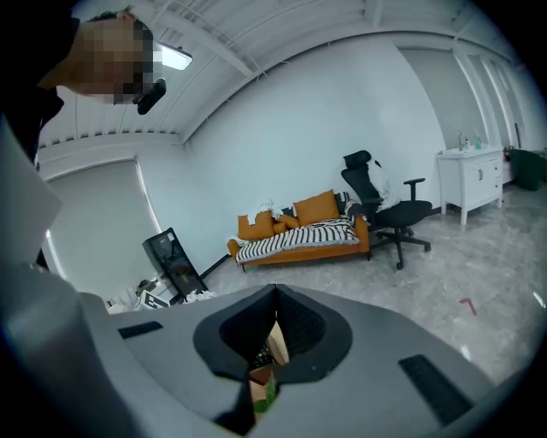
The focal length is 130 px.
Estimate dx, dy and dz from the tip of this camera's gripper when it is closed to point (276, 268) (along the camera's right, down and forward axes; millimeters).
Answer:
(18, 575, 1554)

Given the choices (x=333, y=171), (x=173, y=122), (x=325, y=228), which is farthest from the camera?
(x=173, y=122)

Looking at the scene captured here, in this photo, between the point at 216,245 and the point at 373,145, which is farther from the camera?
the point at 216,245

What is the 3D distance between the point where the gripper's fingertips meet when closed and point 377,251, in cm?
153.2

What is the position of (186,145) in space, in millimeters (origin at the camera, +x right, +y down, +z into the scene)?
(-1882, -1591, 2195)

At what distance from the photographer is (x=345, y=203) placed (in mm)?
1460

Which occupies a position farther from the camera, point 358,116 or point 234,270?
point 234,270

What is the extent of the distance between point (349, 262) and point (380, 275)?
36.2 cm

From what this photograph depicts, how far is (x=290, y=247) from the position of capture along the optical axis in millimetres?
1331

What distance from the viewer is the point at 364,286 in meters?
0.879

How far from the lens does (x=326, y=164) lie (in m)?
1.466

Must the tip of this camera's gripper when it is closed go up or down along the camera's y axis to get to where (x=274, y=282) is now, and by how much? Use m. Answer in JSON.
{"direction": "down", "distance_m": 0.651}

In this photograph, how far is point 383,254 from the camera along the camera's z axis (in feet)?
3.529

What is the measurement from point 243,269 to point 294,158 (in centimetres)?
173.7

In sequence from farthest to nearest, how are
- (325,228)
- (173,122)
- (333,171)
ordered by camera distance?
(173,122), (333,171), (325,228)

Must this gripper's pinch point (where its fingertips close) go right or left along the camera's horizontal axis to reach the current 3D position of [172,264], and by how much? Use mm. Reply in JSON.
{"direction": "left", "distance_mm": 1289}

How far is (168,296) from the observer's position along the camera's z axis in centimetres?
146.8

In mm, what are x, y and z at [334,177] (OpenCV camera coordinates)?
(732, -540, 1483)

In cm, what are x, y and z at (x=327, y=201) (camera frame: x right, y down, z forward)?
(62.2, -23.3, 147.4)

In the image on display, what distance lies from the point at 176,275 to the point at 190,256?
71.3 cm

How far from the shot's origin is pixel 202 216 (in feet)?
7.778

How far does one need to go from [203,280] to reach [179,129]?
9.692 feet

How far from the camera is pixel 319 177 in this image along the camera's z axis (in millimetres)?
1557

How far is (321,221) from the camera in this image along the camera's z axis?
1467 millimetres

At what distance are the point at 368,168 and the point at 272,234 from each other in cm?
142.3

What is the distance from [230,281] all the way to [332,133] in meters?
2.390

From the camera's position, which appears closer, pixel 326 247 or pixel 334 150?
pixel 326 247
